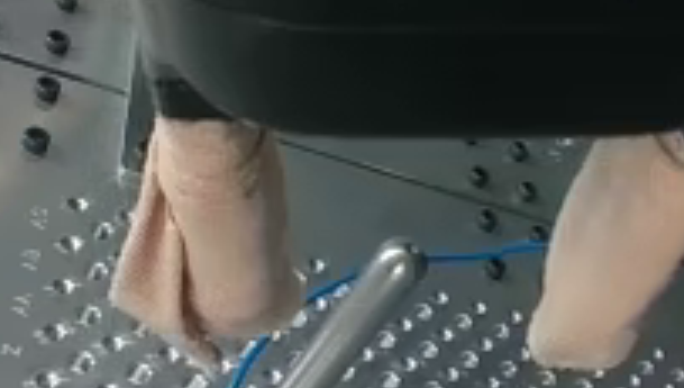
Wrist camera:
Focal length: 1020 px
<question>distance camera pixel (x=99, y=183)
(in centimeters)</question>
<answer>around 41.1 centimeters</answer>
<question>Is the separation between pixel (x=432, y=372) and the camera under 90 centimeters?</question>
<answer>yes</answer>
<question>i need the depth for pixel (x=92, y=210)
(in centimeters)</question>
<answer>around 40.0 centimeters</answer>
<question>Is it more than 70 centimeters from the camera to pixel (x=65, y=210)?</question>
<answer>no</answer>
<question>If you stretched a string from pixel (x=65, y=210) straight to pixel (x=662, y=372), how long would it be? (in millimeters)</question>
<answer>around 286 millimeters</answer>
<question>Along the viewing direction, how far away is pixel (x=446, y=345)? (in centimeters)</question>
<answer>around 43.4 centimeters</answer>
